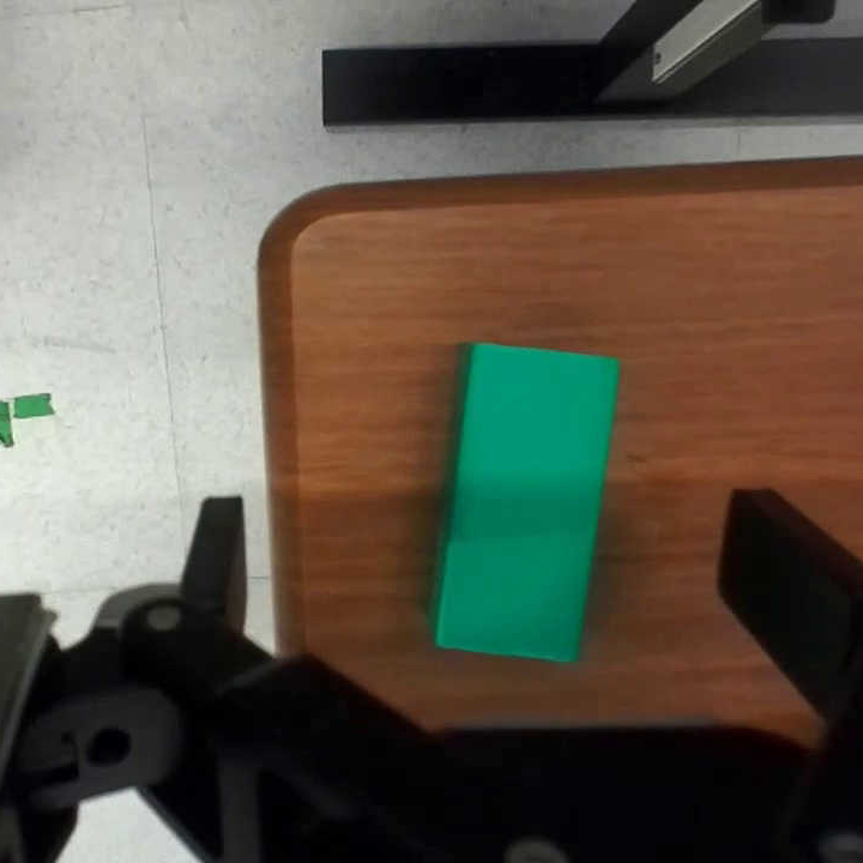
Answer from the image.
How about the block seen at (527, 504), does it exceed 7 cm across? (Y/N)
N

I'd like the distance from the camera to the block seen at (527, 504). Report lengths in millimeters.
167 mm

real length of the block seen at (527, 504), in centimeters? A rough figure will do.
6 cm

